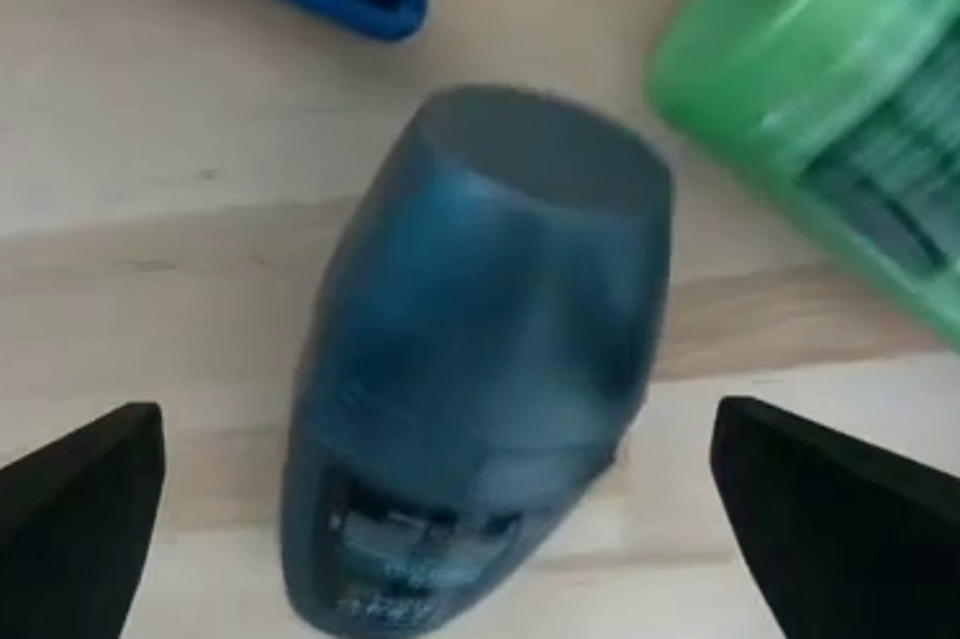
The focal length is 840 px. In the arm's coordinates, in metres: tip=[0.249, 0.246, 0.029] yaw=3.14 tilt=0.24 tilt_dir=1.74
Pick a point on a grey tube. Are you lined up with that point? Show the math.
Grey tube: at (465, 360)
Spot straight below the gripper: (457, 446)
Error right in the picture ≈ 0.000 m
Error up in the picture ≈ 0.017 m
Picture right, in the arm's axes = (cos(yaw), sin(yaw)) = (cos(3.14), sin(3.14)) = (-1.000, 0.002)
Picture up, in the arm's axes = (-sin(yaw), cos(yaw)) = (-0.002, -1.000)
Move = error right × picture right + error up × picture up = 0.000 × (-1.000, 0.002) + 0.017 × (-0.002, -1.000) = (0.000, -0.017) m
Goal = tip + move = (0.249, 0.246) + (0.000, -0.017) = (0.249, 0.229) m
Distance to move = √(0.000² + (-0.017)²) = 0.017 m
Lined up (within 0.02 m)? 0.017 < 0.02, so yes
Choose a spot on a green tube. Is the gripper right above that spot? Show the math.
Green tube: at (922, 103)
Spot straight below the gripper: (457, 446)
Error right in the picture ≈ 0.055 m
Error up in the picture ≈ 0.041 m
Picture right, in the arm's axes = (cos(yaw), sin(yaw)) = (cos(3.14), sin(3.14)) = (-1.000, 0.002)
Picture up, in the arm's axes = (-sin(yaw), cos(yaw)) = (-0.002, -1.000)
Move = error right × picture right + error up × picture up = 0.055 × (-1.000, 0.002) + 0.041 × (-0.002, -1.000) = (-0.055, -0.041) m
Goal = tip + move = (0.249, 0.246) + (-0.055, -0.041) = (0.194, 0.205) m
Distance to move = √((-0.055)² + (-0.041)²) = 0.069 m
Lined up (within 0.02 m)? 0.069 ≥ 0.02, so no
